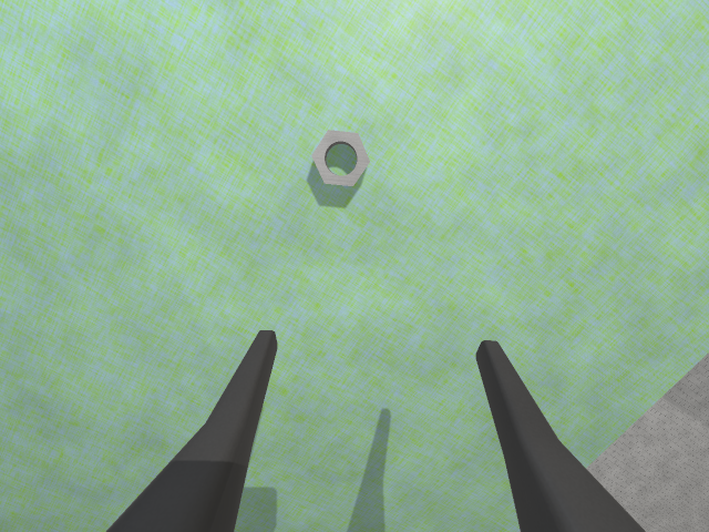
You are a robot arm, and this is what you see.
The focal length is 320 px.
Tell me the distance from the viewpoint to the nut near x=327, y=143. Give it in m. Return JSON. -> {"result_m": 0.197}
At what distance from the camera does pixel x=391, y=389 appear? Give it in m. Return JSON. -> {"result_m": 0.267}
If I'm looking through this camera, how far away is pixel x=347, y=296? Give it in m. Return JSON. -> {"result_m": 0.243}
Pixel x=595, y=344 to the nut near x=327, y=143, how far? Give it in m. Return JSON. -> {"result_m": 0.263}
Is pixel x=105, y=292 nearer than 0.17 metres to the camera or not? Return JSON. -> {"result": false}
